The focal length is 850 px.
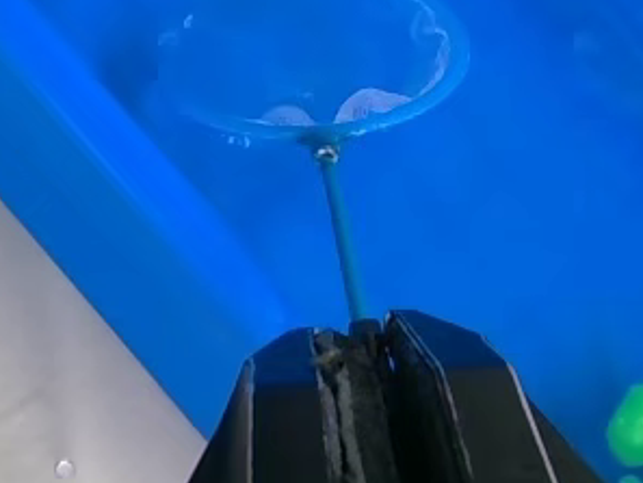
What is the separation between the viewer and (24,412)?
191mm

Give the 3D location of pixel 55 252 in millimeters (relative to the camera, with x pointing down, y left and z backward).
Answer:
(3, 63, -200)

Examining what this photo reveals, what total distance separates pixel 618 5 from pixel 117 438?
0.634ft

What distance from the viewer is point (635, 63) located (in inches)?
10.59

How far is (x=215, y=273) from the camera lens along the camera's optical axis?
0.14 meters

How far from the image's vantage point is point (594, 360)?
0.23m

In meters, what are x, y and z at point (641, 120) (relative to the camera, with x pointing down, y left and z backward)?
(-0.038, -0.100, -0.273)

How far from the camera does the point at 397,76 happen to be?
0.699 ft

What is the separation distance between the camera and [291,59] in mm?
216

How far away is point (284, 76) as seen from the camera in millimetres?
213

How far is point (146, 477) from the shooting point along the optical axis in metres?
0.19

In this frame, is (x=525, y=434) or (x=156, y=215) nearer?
(x=525, y=434)

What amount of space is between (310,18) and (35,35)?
95mm

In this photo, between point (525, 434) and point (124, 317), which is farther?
point (124, 317)

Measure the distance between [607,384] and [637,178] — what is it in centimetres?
7.5

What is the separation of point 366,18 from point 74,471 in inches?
5.26

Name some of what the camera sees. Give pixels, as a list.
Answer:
- net (315, 48)

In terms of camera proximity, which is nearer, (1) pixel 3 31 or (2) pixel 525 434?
(2) pixel 525 434
